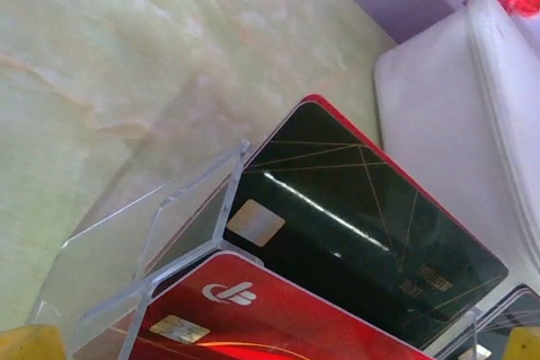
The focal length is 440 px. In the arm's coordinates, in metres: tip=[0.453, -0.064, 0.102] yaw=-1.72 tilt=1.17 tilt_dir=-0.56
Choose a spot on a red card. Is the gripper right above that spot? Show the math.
Red card: at (236, 337)
Going straight down, the gripper lands at: (282, 321)
Offset right in the image ≈ -0.004 m
Offset up in the image ≈ -0.003 m
Image right, in the arm's axes = (cos(yaw), sin(yaw)) = (cos(-1.72), sin(-1.72)) = (-0.149, -0.989)
Image up, in the arm's axes = (-sin(yaw), cos(yaw)) = (0.989, -0.149)
Move = offset right · image right + offset up · image up = -0.004 · (-0.149, -0.989) + (-0.003) · (0.989, -0.149) = (-0.002, 0.004) m
New position = tip + move = (0.453, -0.064) + (-0.002, 0.004) = (0.451, -0.060) m
Distance to move = √((-0.002)² + 0.004²) = 0.004 m
Lined up (within 0.02 m)? 0.004 < 0.02, so yes
